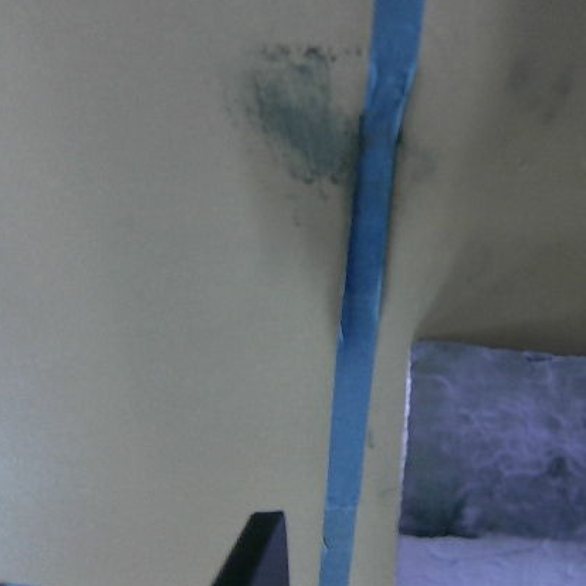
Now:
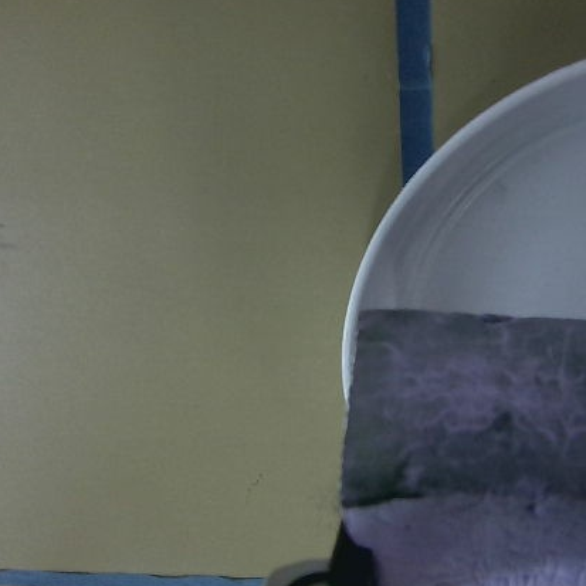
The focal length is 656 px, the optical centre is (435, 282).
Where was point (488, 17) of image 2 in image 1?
out of view
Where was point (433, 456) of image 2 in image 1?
moved
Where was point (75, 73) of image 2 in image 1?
out of view
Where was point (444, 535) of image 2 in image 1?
moved
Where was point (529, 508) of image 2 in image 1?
moved
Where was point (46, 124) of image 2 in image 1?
out of view
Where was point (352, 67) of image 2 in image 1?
out of view
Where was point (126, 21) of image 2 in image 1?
out of view
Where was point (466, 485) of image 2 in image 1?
moved
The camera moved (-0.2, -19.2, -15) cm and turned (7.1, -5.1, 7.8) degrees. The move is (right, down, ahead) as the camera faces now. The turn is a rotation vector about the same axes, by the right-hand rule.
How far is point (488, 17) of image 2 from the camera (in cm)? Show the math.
Same point in image 1: out of view, so can't triangulate
Depth ~ 18.9 cm
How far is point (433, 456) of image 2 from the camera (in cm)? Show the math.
Same point in image 1: it moved, so can't triangulate
Depth ~ 11.7 cm
